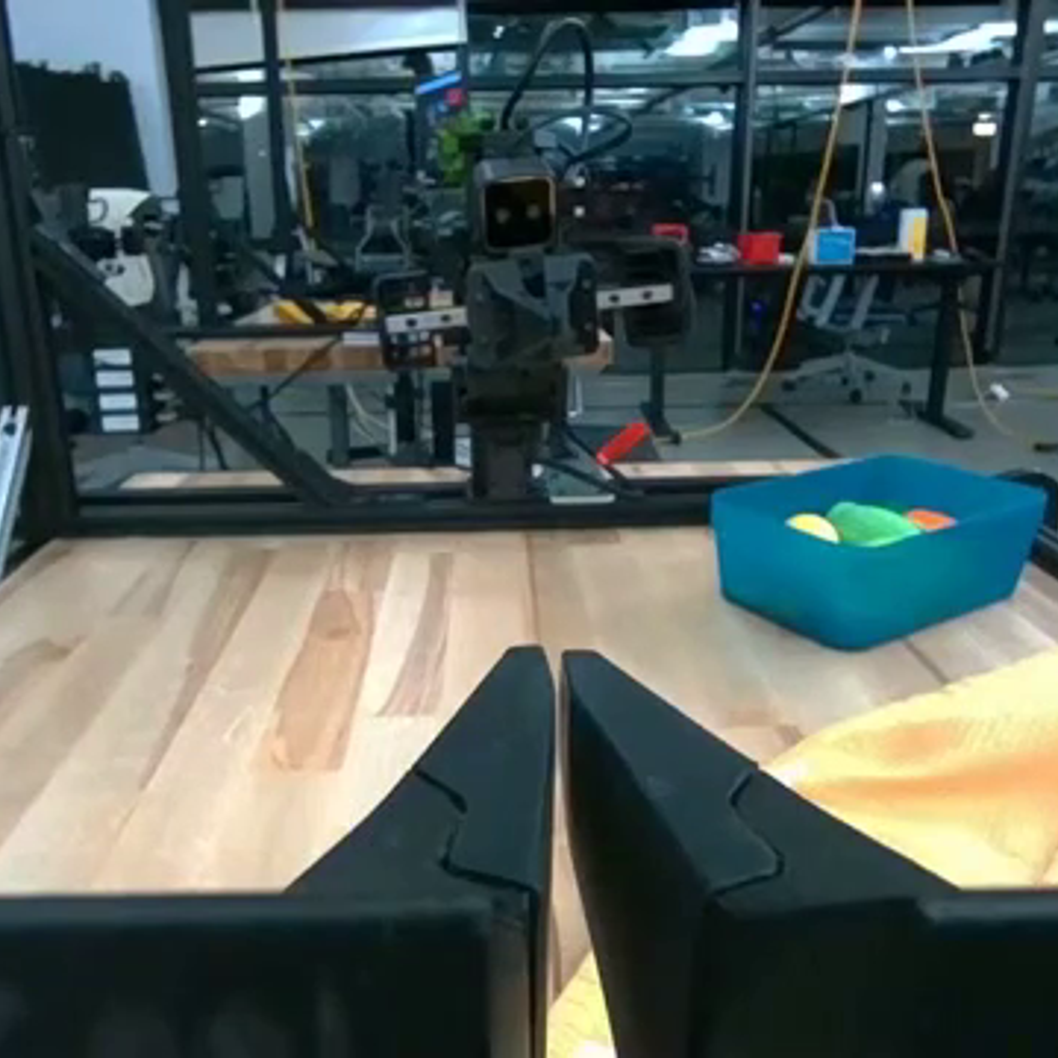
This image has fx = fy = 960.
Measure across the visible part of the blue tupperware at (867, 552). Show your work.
True span ≈ 19.1 cm
Edge pixels: (719, 569), (1037, 533)
Span in pixels = √((1037 − 719)² + (569 − 533)²) = 320 px
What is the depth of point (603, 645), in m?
0.551
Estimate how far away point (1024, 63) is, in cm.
428.3
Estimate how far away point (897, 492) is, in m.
0.665
